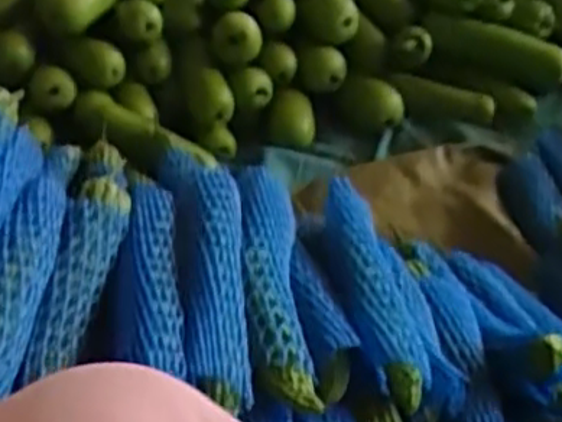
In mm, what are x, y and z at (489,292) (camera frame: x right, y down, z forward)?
(209, 83, 888)

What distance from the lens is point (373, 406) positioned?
0.722 metres

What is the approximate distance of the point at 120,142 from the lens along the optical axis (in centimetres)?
114.5

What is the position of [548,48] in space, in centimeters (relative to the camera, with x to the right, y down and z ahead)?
(40.4, -24.4, 138.0)

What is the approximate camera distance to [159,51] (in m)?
1.242

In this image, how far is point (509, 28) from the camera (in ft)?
4.667

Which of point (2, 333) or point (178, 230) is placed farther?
point (178, 230)

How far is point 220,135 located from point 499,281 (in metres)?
0.521

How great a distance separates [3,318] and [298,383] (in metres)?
0.219

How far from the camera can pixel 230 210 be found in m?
0.730

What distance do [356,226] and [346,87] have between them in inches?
22.38

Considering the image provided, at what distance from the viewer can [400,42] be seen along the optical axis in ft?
4.428

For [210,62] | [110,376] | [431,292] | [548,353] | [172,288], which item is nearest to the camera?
[110,376]

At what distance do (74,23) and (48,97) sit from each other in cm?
13.0

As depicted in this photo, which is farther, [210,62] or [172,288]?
[210,62]

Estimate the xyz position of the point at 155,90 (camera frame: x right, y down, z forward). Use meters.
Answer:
(-0.188, -0.179, 1.302)

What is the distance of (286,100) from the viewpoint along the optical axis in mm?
1313

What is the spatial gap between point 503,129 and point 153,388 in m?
1.023

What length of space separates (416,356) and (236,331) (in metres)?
0.147

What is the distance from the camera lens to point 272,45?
1.299m

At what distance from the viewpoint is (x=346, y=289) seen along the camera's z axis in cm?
73.6

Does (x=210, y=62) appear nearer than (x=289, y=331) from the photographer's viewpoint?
No

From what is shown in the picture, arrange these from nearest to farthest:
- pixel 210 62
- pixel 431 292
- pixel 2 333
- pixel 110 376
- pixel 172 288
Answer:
pixel 110 376 < pixel 2 333 < pixel 172 288 < pixel 431 292 < pixel 210 62
